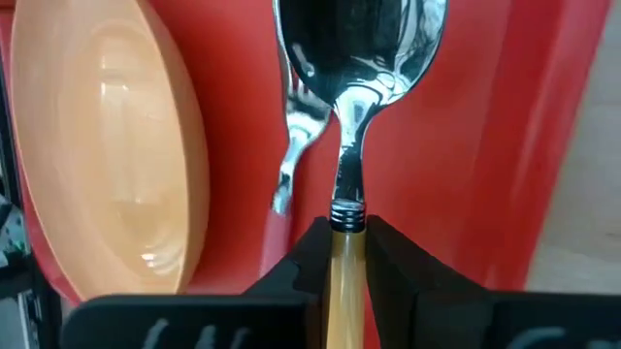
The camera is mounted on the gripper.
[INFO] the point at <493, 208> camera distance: 10.5 cm
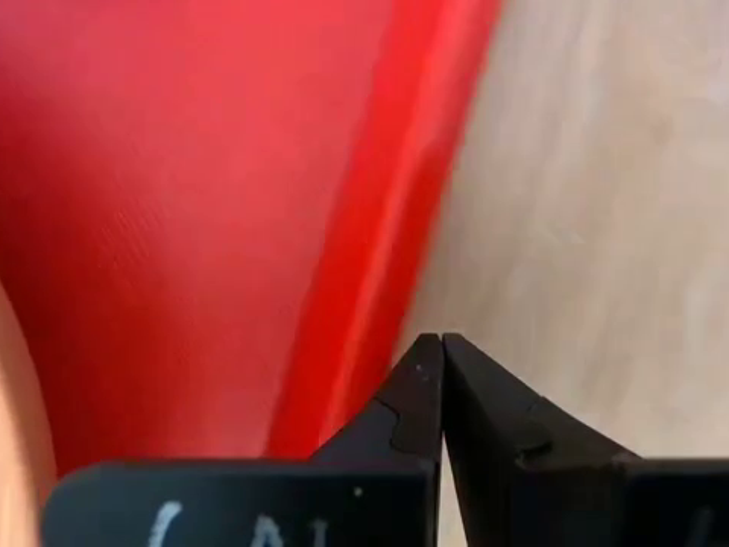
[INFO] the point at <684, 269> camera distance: 11.2 cm
